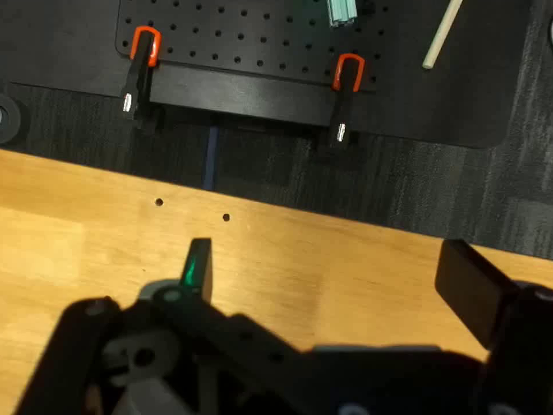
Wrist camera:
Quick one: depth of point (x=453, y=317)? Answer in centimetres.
50.3 centimetres
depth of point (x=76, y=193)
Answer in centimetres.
48.5 centimetres
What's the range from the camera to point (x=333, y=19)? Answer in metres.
0.466 metres
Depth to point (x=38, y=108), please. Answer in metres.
1.216 metres
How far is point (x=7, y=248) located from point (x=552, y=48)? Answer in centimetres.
138.4 centimetres
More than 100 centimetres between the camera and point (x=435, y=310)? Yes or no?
no
